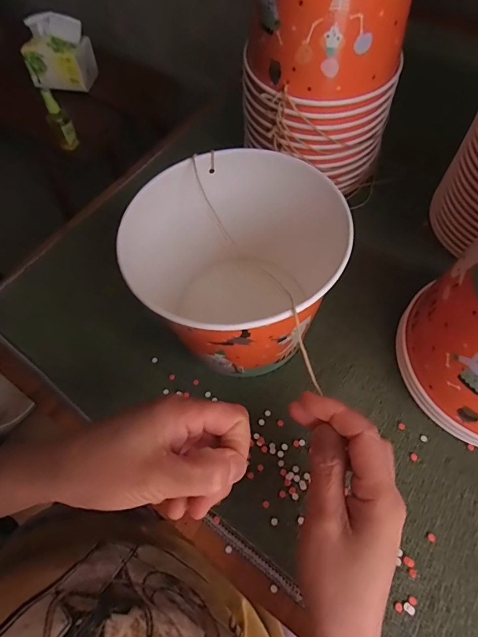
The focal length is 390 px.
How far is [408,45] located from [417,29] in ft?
0.087

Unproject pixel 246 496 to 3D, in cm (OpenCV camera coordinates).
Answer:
(0.6, 14.7, 32.5)

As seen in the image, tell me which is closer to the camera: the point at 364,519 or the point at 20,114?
the point at 364,519

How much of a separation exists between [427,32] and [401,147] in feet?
0.652

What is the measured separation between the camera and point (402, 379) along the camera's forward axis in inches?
14.27

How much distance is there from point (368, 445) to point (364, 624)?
91 mm

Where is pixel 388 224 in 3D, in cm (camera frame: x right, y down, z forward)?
(17.4, -10.9, 45.5)

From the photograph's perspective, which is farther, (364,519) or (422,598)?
(422,598)

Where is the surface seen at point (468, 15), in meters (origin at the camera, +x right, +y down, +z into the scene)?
(0.381, -0.504, 0.652)

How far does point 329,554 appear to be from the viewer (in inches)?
8.40

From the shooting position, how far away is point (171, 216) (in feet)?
1.110

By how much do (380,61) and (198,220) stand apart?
0.713 ft

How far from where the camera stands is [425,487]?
319mm

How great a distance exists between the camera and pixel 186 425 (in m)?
0.220

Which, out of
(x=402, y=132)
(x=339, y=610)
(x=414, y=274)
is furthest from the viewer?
(x=402, y=132)

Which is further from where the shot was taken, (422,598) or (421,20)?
(421,20)

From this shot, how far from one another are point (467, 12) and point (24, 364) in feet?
2.793

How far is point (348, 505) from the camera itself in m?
0.228

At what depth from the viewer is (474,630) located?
0.899 ft

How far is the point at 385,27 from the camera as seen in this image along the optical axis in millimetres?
332

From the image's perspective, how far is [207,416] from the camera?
0.227 m

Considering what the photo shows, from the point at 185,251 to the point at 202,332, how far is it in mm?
119

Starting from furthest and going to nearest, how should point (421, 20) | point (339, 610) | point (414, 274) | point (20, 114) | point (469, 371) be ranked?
point (20, 114), point (421, 20), point (414, 274), point (469, 371), point (339, 610)
